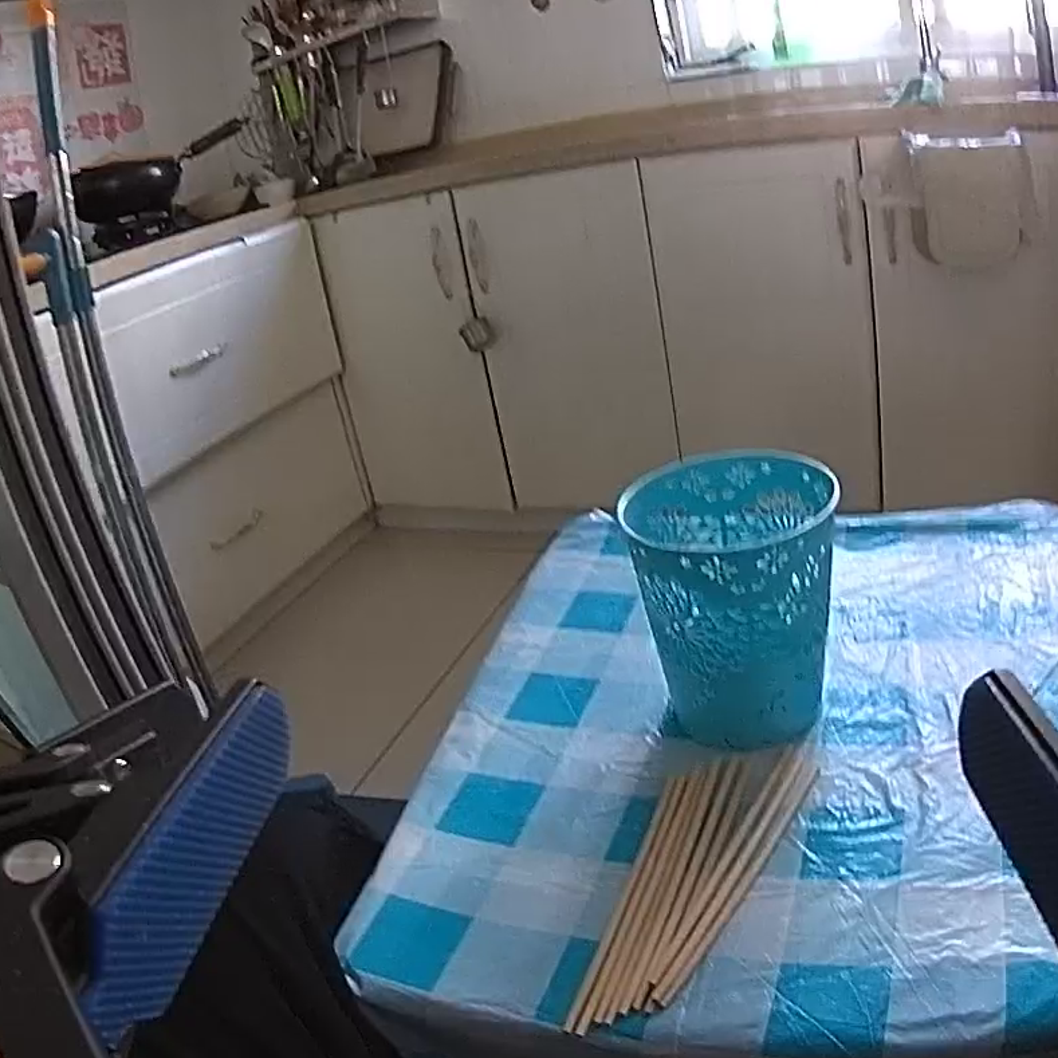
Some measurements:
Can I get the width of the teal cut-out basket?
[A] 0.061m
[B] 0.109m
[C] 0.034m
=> [B] 0.109m
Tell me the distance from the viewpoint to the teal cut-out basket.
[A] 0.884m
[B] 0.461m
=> [B] 0.461m
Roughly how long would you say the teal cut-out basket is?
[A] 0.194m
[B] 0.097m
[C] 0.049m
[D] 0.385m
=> [A] 0.194m
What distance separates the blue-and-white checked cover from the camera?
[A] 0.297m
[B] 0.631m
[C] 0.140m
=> [A] 0.297m
